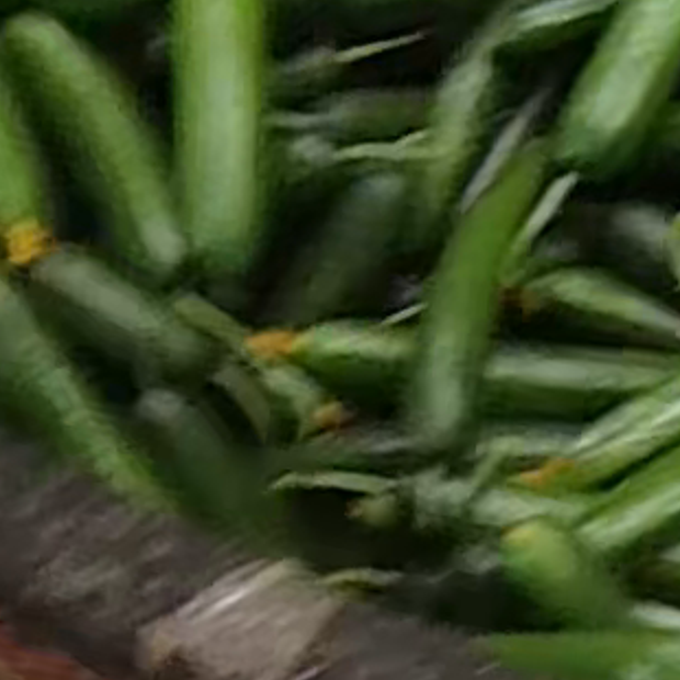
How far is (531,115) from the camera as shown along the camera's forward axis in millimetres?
621

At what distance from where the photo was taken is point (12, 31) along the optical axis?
60.3 cm

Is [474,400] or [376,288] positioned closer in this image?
[474,400]

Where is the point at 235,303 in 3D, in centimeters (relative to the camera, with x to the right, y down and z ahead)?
(-4.2, -1.5, 55.2)

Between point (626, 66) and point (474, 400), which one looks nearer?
point (474, 400)

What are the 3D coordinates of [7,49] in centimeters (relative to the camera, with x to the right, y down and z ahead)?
(-14.6, -12.9, 59.9)

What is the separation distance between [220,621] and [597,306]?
26.6cm

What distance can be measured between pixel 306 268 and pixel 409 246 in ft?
0.183

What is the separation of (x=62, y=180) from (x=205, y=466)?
0.488ft

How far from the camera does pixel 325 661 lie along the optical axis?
391mm

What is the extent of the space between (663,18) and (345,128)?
147 millimetres

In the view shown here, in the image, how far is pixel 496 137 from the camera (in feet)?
2.017

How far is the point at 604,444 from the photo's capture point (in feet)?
1.707

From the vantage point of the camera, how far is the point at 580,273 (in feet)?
1.970

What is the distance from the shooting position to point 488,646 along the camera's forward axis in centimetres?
38.7

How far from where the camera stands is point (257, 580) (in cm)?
40.7

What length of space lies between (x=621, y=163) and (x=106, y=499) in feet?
0.859

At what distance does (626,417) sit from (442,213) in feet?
0.446

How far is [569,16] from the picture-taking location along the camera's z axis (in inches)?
24.36

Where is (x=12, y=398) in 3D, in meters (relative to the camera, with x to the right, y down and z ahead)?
(-0.121, 0.021, 0.505)
